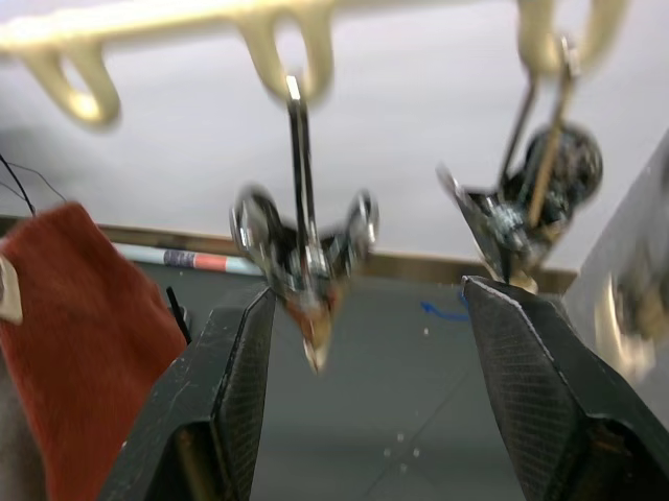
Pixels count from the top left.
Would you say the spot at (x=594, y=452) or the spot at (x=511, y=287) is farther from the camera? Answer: the spot at (x=511, y=287)
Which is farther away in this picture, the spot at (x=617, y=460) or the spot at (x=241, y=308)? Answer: the spot at (x=241, y=308)
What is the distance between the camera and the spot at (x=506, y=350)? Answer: ~3.3 inches
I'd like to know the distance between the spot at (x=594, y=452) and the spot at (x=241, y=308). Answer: ~2.6 inches
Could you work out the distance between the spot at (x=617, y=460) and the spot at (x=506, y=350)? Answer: ~1.0 inches
